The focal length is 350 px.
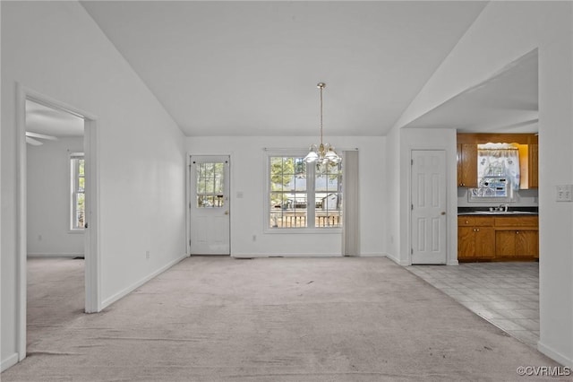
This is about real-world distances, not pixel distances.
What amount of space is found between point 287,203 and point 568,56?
508cm

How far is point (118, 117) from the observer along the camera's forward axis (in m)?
4.18

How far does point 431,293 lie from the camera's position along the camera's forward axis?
13.9 feet

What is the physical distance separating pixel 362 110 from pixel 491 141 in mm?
2677

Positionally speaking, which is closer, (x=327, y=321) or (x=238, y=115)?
(x=327, y=321)

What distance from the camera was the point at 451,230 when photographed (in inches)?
238

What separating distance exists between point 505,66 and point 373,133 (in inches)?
141

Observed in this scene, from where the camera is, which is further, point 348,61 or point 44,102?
point 348,61

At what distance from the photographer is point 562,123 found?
2.49 metres

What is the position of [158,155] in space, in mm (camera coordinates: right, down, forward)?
(-2001, -555, 5465)

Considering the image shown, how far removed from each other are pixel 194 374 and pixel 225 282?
246cm

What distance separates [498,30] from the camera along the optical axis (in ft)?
10.5

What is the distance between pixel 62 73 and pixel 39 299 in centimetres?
267

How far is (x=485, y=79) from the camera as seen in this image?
3389 millimetres

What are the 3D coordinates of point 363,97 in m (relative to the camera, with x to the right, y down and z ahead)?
(1.16, -1.42, 5.28)

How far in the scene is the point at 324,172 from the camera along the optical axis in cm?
696

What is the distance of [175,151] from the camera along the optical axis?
626 cm

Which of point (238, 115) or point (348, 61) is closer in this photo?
point (348, 61)

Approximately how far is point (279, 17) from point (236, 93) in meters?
1.76

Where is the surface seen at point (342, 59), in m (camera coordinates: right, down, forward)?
(0.70, -1.63, 4.34)

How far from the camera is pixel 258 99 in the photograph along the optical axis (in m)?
5.39

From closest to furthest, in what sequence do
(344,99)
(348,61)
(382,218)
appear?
(348,61)
(344,99)
(382,218)

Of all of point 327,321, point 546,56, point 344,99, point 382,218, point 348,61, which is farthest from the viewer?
point 382,218
